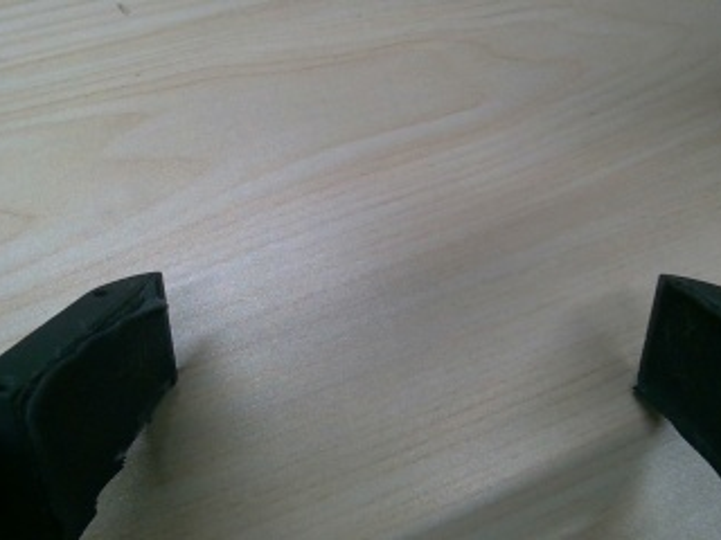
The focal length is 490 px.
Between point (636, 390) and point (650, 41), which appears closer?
point (636, 390)

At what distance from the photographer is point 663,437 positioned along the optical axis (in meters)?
0.094

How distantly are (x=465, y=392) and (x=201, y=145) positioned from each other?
8.8 cm

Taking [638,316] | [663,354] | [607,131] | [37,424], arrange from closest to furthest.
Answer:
[37,424]
[663,354]
[638,316]
[607,131]

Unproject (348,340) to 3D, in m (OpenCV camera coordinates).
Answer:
(-0.003, 0.015, 0.103)

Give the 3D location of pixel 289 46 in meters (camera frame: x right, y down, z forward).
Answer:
(-0.021, -0.065, 0.141)

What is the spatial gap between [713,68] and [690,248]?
62 millimetres

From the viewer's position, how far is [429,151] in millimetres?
125

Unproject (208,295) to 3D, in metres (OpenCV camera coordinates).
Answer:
(-0.033, 0.006, 0.108)

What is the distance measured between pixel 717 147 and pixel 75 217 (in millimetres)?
162

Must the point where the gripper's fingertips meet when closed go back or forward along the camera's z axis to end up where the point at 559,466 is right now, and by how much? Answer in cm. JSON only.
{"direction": "back", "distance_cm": 2.1}

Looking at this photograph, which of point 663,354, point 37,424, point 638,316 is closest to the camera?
point 37,424

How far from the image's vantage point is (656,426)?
3.75 inches

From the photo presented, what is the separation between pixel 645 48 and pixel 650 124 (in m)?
0.029

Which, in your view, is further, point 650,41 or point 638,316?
point 650,41

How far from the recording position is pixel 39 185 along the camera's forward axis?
12.0 cm

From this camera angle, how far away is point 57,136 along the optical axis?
127 mm

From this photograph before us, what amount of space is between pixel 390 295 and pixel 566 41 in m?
0.096

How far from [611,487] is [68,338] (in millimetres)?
95

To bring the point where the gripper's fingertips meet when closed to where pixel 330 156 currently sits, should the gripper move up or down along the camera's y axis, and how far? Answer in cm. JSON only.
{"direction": "up", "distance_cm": 3.6}

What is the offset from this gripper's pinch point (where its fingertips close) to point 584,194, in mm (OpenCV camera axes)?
(44, -26, 5)

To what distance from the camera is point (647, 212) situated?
11.6 cm

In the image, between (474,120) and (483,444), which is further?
(474,120)

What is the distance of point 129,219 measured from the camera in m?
0.116

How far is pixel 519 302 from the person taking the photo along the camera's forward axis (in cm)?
10.7

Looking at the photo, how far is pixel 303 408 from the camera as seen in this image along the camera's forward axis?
0.097 meters

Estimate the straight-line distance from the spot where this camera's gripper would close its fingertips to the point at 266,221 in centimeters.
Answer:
3.8
